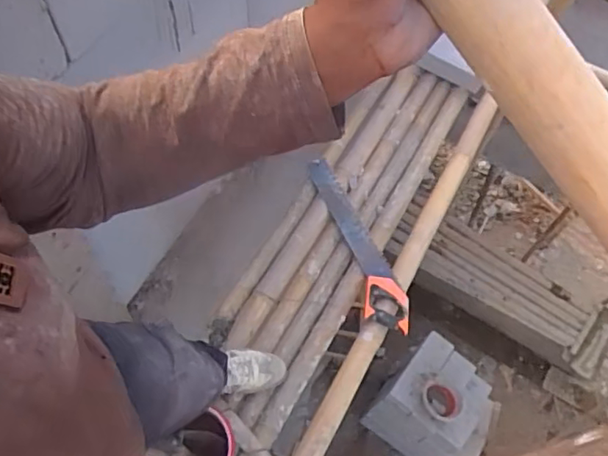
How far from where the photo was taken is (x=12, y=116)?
32.9cm

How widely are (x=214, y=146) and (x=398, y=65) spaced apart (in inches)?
5.36

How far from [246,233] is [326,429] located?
0.555 m

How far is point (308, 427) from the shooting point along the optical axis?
133.7 cm

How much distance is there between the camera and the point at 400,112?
5.708ft

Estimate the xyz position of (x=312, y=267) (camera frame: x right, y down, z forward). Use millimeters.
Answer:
(21, 104, 1517)

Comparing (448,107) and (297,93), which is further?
(448,107)

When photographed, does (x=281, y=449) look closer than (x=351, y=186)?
Yes

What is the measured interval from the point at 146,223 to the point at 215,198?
283 millimetres

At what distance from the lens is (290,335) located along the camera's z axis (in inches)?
56.74

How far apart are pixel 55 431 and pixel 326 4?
286 mm

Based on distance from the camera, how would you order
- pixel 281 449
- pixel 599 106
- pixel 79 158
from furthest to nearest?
pixel 281 449
pixel 79 158
pixel 599 106

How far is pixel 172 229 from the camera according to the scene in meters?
1.536

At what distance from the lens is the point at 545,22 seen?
1.106 feet

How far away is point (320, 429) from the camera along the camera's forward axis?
1.335 metres

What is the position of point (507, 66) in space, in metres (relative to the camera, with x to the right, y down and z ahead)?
(0.121, -0.096, 0.342)

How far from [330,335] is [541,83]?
1.159 m

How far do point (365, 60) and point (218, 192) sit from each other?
1340 mm

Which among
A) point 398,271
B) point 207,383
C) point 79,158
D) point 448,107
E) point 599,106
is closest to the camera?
point 599,106

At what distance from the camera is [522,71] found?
1.115 ft

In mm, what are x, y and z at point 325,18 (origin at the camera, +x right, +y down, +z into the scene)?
(13, -124, 341)

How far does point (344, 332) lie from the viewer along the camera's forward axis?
144.2 centimetres

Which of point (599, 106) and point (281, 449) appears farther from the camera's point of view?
point (281, 449)
